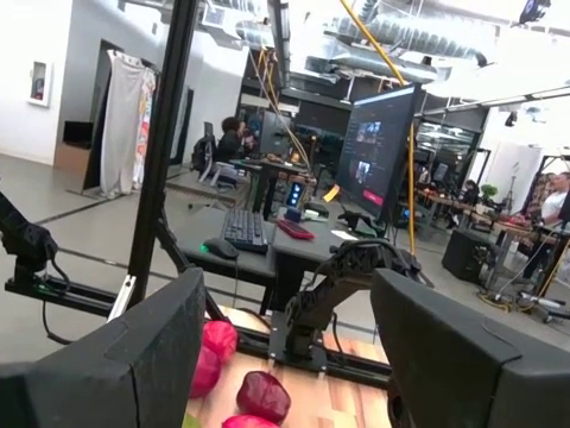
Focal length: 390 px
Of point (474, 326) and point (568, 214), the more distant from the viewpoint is point (568, 214).
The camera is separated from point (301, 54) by 17.4 feet.
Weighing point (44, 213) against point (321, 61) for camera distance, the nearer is point (44, 213).
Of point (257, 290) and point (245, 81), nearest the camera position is point (257, 290).
